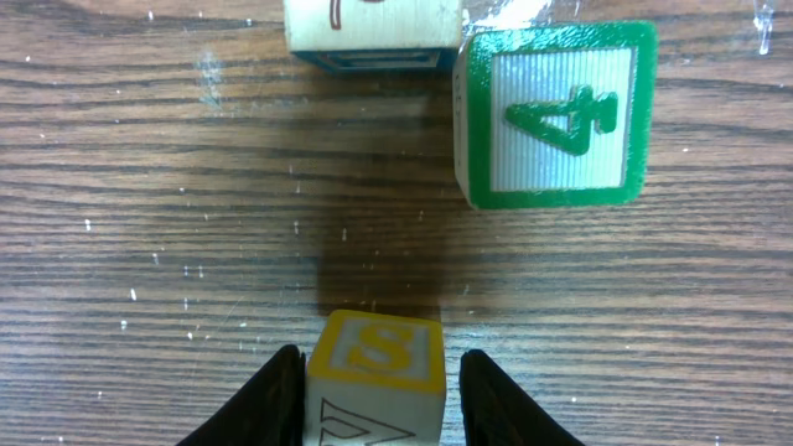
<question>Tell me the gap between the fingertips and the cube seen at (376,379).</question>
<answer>around 14 millimetres</answer>
